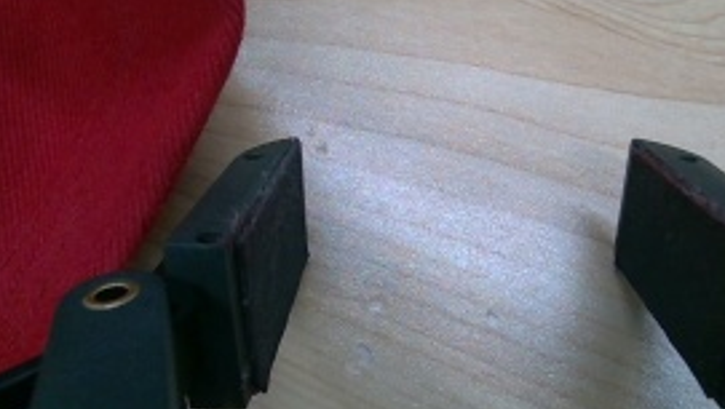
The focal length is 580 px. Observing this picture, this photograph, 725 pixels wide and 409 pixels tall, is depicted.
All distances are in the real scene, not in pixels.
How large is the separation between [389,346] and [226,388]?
41mm

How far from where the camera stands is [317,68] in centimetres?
13.5

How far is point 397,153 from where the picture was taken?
0.125 m

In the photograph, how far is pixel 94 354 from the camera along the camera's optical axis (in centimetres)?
5.9

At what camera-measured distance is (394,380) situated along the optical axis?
0.106 meters

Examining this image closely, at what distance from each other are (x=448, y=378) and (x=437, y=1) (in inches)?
3.50

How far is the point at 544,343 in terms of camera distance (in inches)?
4.18

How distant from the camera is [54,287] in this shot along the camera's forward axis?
10.2cm

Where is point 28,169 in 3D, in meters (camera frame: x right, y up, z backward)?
(-0.062, 0.007, -0.115)

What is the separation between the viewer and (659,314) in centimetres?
8.3

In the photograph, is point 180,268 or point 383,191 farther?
point 383,191

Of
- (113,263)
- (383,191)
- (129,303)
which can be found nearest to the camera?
(129,303)

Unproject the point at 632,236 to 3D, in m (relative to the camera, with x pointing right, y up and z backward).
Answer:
(0.044, -0.005, -0.091)

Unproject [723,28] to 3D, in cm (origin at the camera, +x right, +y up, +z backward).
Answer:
(8.8, 4.3, -13.1)

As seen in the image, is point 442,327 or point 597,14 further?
point 597,14

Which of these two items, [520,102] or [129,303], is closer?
[129,303]

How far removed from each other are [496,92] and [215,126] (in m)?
0.063

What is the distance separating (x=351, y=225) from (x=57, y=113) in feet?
0.213

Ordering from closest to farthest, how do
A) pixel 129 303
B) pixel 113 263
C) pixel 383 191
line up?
pixel 129 303
pixel 113 263
pixel 383 191

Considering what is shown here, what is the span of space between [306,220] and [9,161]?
56 millimetres

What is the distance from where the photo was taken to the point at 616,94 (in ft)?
0.415

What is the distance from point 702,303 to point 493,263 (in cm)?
4.5

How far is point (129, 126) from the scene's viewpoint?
114 millimetres
